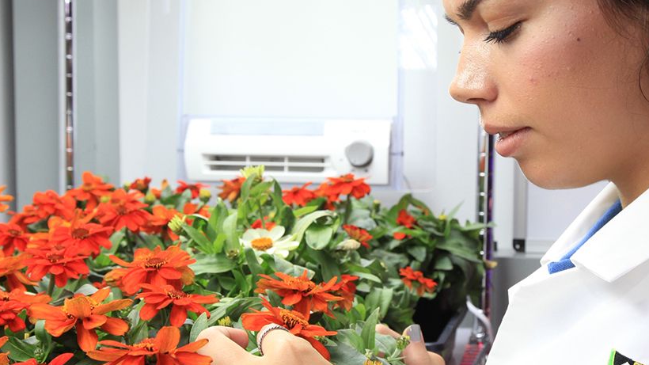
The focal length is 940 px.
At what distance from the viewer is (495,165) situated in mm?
1815

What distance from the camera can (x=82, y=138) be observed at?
2.06 metres

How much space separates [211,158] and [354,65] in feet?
1.23

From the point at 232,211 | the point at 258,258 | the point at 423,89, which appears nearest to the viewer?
the point at 258,258

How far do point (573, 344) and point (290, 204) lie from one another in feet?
2.00

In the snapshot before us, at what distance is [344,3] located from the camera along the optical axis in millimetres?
2030

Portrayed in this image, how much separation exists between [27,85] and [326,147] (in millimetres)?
711

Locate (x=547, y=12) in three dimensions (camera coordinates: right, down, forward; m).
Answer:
(0.16, -0.12, 0.68)

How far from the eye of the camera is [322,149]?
6.26 feet

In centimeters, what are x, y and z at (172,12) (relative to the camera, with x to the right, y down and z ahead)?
(-33, -37, 202)

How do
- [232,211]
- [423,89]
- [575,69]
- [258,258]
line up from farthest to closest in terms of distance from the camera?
[423,89]
[232,211]
[258,258]
[575,69]

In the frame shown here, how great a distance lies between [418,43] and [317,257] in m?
1.00

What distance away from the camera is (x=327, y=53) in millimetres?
2057

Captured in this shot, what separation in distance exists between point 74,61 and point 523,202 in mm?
998

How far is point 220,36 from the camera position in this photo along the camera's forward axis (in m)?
2.05

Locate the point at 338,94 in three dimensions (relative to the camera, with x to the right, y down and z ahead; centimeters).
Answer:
(3, -19, 206)

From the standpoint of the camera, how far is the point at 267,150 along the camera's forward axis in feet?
6.35

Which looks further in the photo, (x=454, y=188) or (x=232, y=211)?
(x=454, y=188)

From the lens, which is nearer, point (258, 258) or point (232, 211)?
point (258, 258)

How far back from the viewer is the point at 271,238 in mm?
991

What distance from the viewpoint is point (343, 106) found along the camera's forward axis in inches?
81.3

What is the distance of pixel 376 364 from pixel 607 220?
1.13 feet

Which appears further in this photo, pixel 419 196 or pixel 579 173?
pixel 419 196
